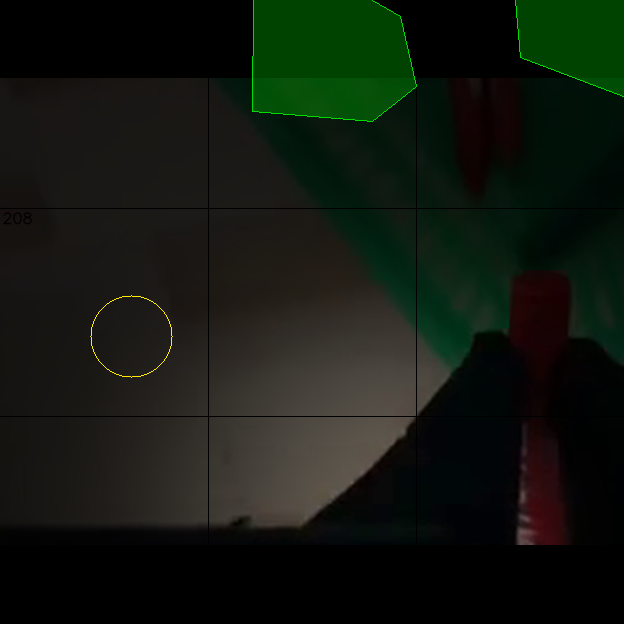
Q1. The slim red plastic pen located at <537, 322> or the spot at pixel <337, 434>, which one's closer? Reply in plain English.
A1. In the comparison between the spot at pixel <337, 434> and the slim red plastic pen located at <537, 322>, the closer to the camera is the slim red plastic pen located at <537, 322>.

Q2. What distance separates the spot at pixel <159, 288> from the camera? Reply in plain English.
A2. The distance from the camera to the spot at pixel <159, 288> is 239 mm.

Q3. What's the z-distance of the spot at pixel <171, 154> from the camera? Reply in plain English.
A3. The depth of the spot at pixel <171, 154> is 223 mm.

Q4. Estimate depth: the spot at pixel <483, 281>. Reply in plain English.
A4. From the lens, the spot at pixel <483, 281> is about 176 mm away.

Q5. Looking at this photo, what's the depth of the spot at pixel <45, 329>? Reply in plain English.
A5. The spot at pixel <45, 329> has a depth from the camera of 257 mm.

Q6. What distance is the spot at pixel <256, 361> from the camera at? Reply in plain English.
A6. The range from the camera to the spot at pixel <256, 361> is 237 mm.

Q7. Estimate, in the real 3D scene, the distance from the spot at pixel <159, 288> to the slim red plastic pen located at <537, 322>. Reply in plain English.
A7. The Euclidean distance from the spot at pixel <159, 288> to the slim red plastic pen located at <537, 322> measures 157 mm.

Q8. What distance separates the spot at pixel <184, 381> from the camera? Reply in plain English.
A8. The spot at pixel <184, 381> appears at a camera distance of 247 mm.

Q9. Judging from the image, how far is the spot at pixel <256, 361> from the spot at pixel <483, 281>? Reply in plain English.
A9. Straight-line distance, the spot at pixel <256, 361> to the spot at pixel <483, 281>: 84 mm.

